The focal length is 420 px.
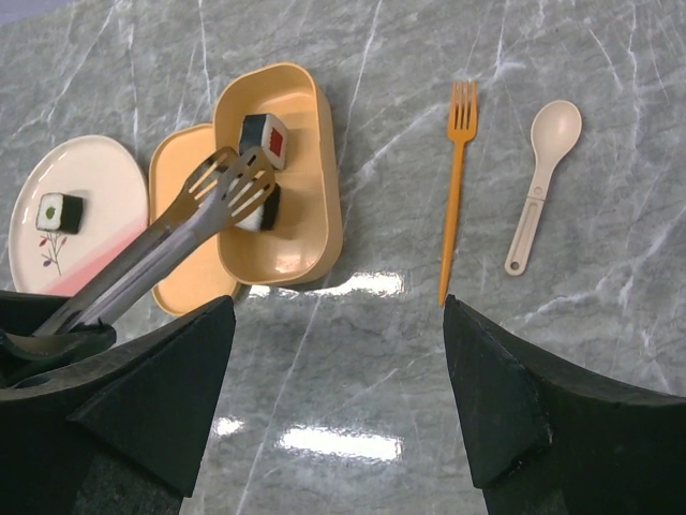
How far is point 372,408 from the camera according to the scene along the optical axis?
337 millimetres

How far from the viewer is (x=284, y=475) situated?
0.353m

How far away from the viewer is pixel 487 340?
0.331 feet

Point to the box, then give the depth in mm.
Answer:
[306,216], 375 mm

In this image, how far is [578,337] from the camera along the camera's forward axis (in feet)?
0.971

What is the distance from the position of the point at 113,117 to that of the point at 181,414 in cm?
48.4

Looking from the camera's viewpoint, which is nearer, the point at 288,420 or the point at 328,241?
the point at 328,241

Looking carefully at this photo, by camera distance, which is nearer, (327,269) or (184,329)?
(184,329)

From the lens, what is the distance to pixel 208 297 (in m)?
0.395

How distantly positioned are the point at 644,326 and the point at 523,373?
0.263 metres

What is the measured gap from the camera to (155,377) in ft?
0.299

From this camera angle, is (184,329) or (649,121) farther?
(649,121)

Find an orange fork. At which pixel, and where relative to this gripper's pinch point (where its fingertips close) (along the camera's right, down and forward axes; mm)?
(457, 188), offset (89, -71, 183)

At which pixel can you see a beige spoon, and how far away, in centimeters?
(541, 177), 30.9 centimeters

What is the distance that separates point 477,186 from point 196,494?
1.195 ft

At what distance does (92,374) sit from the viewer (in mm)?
79

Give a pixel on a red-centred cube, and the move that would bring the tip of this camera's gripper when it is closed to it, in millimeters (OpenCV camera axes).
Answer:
(266, 136), offset (-65, -117, 202)

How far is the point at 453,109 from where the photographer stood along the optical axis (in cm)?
34.4

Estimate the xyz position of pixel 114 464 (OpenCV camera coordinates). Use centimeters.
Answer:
(-4.3, 3.8, 7.6)

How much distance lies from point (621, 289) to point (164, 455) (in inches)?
11.96

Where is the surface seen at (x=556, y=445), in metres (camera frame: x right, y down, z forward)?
(0.032, 0.030, 0.066)
